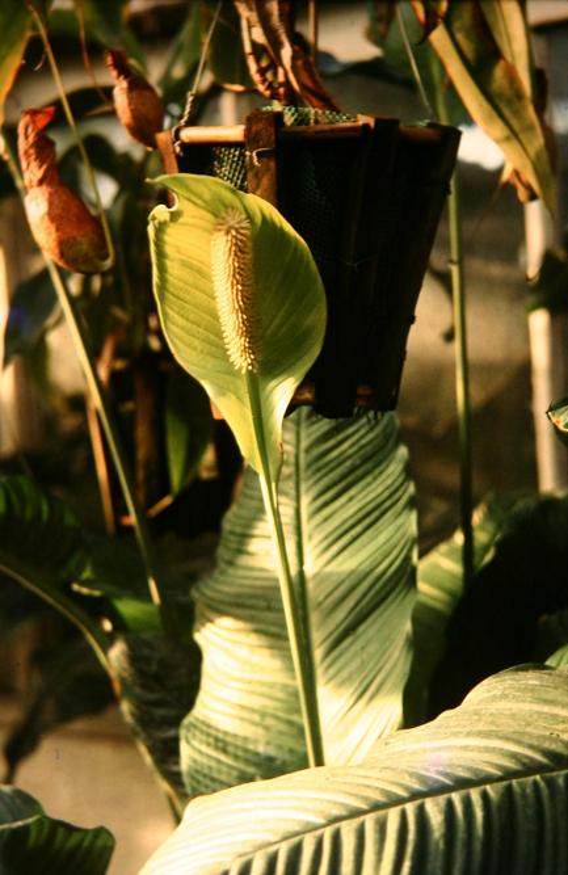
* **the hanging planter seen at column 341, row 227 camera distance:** 104 centimetres.
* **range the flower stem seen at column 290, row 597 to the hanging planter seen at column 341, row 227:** 24 centimetres.
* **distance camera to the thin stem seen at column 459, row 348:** 138 centimetres.
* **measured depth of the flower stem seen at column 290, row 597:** 106 centimetres.
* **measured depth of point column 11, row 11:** 128 centimetres.
